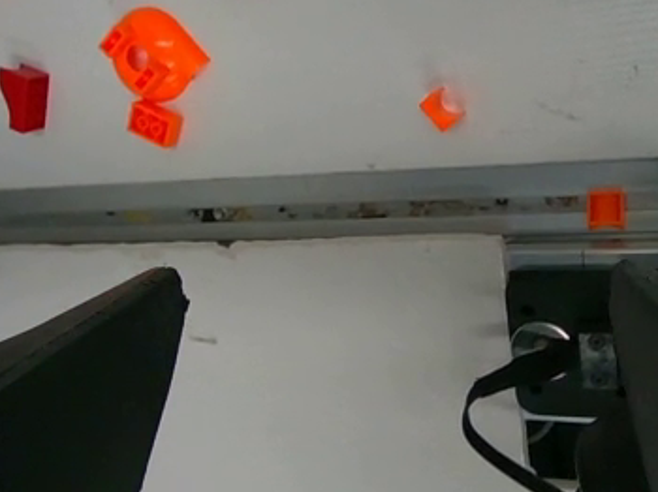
Prompt: From this vantage point, how far off is the spot at (341, 344) (m)? Number only.
Response: 0.388

Prompt: Find the depth of the spot at (309, 387). In m, please. Number only.
Response: 0.407

Prompt: Let me know the depth of the spot at (249, 370). In m, please. Number only.
Response: 0.420

